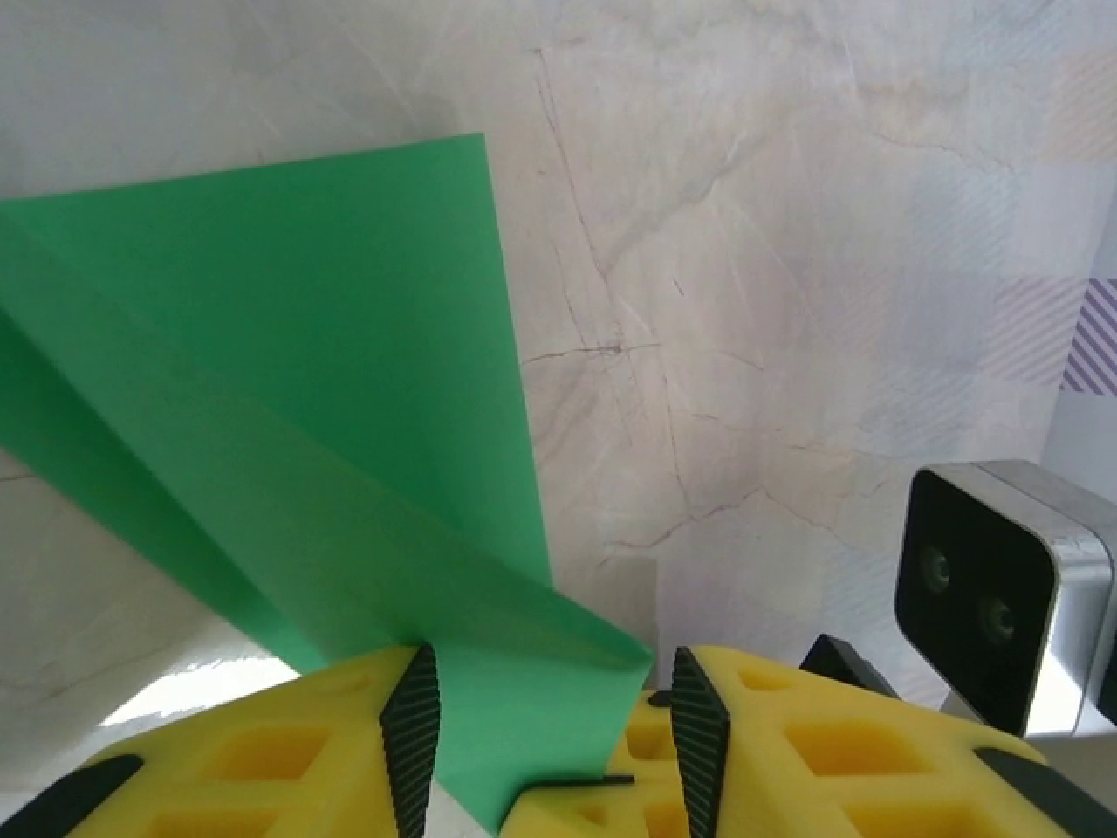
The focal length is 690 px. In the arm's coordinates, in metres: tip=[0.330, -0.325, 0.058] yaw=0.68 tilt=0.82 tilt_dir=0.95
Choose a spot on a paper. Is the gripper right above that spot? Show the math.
Paper: at (297, 384)
Spot straight below the gripper: (465, 628)
Offset right in the image ≈ -0.016 m
Offset up in the image ≈ 0.039 m
Image right, in the arm's axes = (cos(yaw), sin(yaw)) = (cos(0.68), sin(0.68)) = (0.778, 0.629)
Image up, in the arm's axes = (-sin(yaw), cos(yaw)) = (-0.629, 0.778)
Move = offset right × image right + offset up × image up = -0.016 × (0.778, 0.629) + 0.039 × (-0.629, 0.778) = (-0.037, 0.020) m
Goal = tip + move = (0.330, -0.325) + (-0.037, 0.020) = (0.293, -0.305) m
Distance to move = √((-0.037)² + 0.020²) = 0.042 m
Lined up (within 0.02 m)? 0.042 ≥ 0.02, so no
